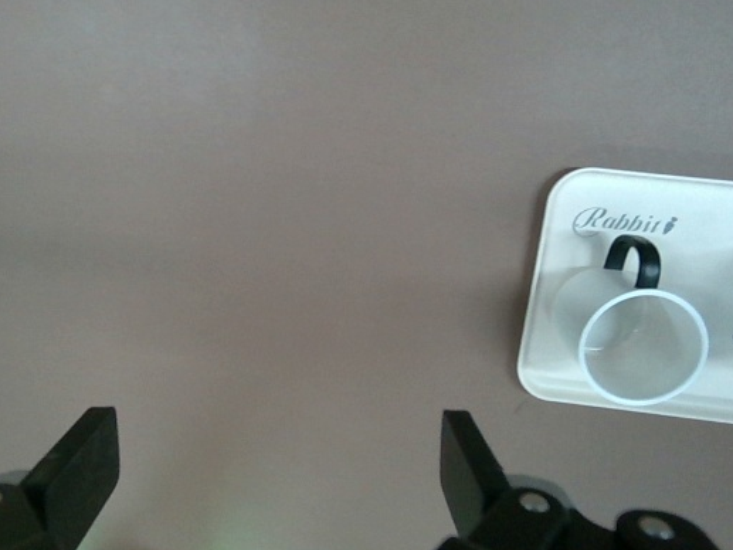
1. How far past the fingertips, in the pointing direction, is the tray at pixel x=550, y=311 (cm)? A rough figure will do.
34
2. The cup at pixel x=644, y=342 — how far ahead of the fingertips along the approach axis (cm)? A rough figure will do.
32
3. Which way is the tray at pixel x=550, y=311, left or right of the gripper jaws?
right
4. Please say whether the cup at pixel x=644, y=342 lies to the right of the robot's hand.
yes
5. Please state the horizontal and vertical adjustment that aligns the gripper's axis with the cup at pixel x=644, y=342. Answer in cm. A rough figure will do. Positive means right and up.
(30, -6)
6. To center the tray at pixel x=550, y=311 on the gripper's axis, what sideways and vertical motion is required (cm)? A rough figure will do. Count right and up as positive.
(23, -4)
